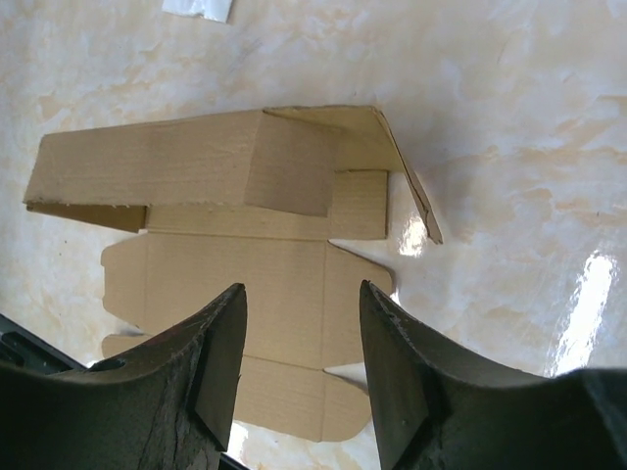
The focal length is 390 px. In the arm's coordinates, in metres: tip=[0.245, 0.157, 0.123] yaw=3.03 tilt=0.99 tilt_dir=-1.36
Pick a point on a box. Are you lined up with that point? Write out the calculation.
Box: at (240, 196)
Going straight down, the gripper lands at: (379, 276)
Offset right in the image ≈ -0.037 m
Offset up in the image ≈ 0.040 m
Image right, in the arm's axes = (cos(yaw), sin(yaw)) = (cos(3.03), sin(3.03)) = (-0.994, 0.111)
Image up, in the arm's axes = (-sin(yaw), cos(yaw)) = (-0.111, -0.994)
Move = offset right × image right + offset up × image up = -0.037 × (-0.994, 0.111) + 0.040 × (-0.111, -0.994) = (0.032, -0.044) m
Goal = tip + move = (0.245, 0.157) + (0.032, -0.044) = (0.277, 0.113) m
Distance to move = √(0.032² + (-0.044)²) = 0.054 m
Lined up (within 0.02 m)? 0.054 ≥ 0.02, so no
